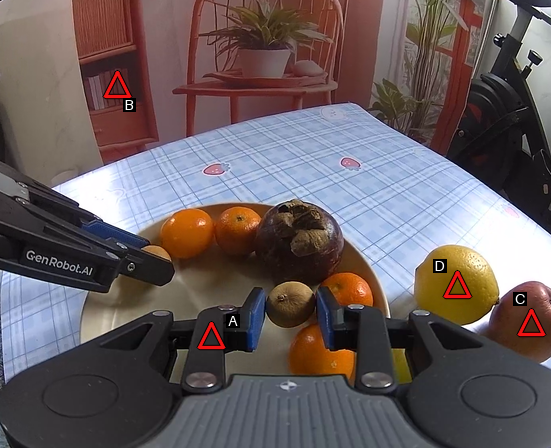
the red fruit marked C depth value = 0.129 meters
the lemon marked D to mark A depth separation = 0.081 meters
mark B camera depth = 0.674 meters
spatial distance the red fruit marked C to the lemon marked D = 0.062 meters
